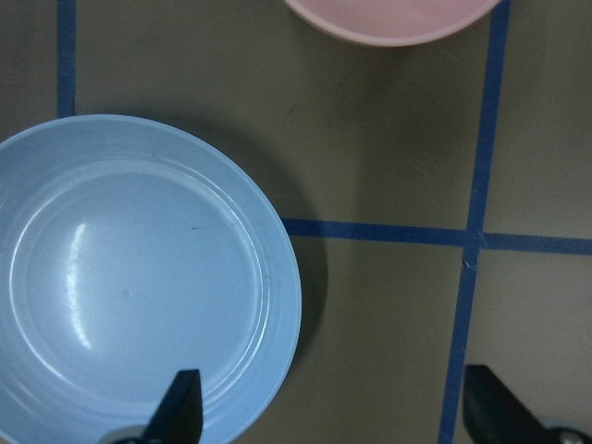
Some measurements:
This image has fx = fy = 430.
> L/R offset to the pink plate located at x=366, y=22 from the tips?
0.9 inches to the right
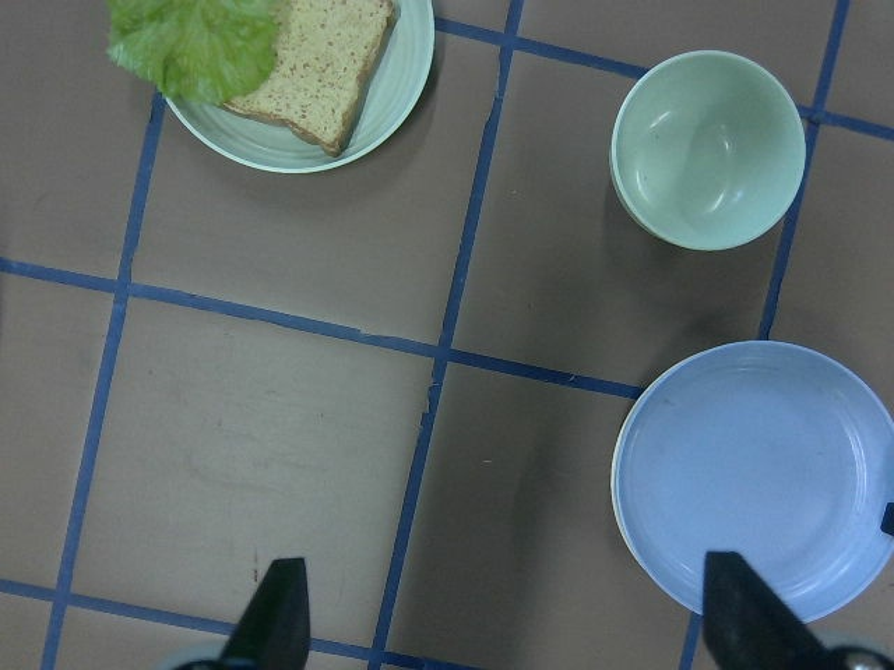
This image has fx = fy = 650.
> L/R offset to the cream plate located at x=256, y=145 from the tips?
6.1 inches to the left
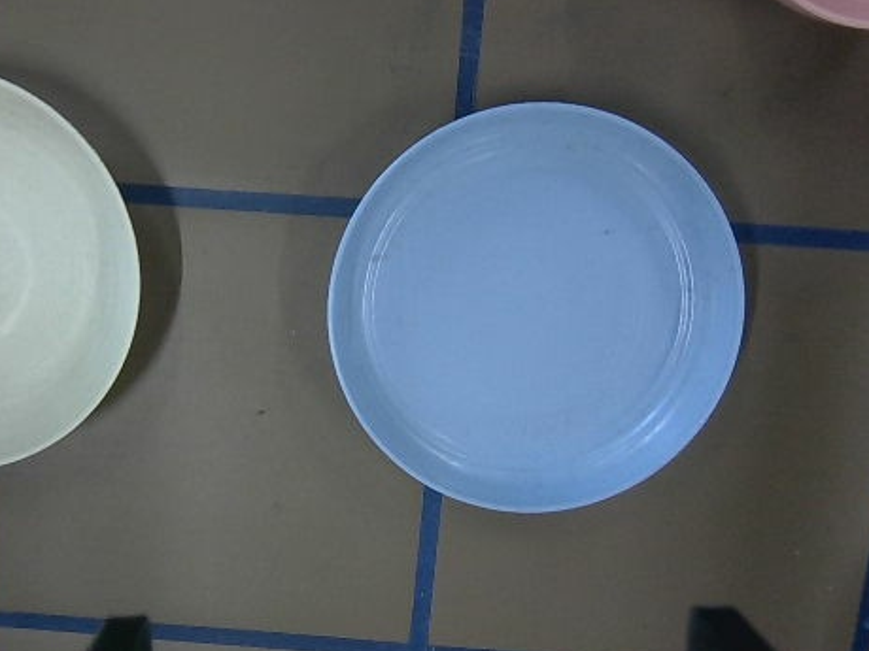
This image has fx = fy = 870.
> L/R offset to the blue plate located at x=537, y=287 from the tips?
3.2 inches to the right
